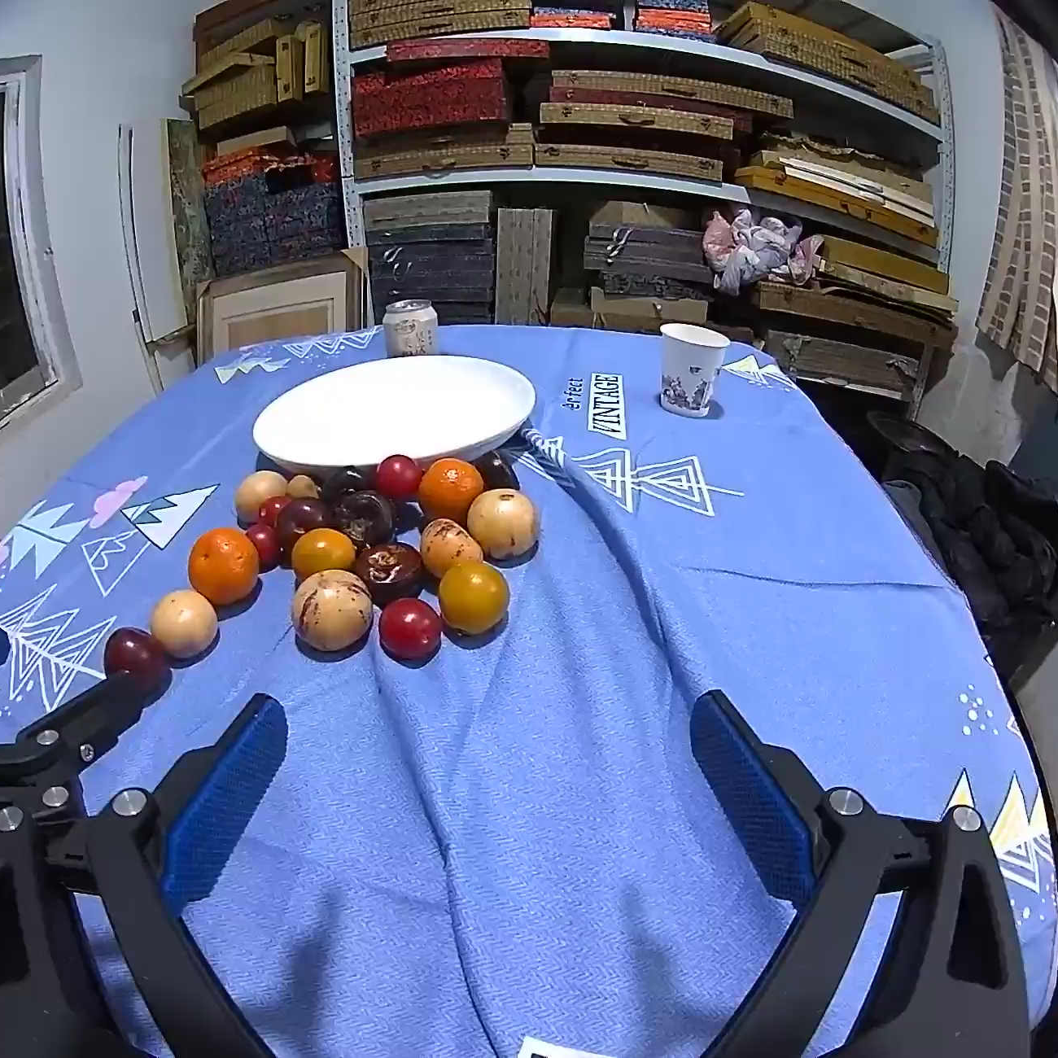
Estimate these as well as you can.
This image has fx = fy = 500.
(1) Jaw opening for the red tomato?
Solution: 0.032 m
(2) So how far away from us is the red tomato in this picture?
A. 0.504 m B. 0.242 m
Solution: B.
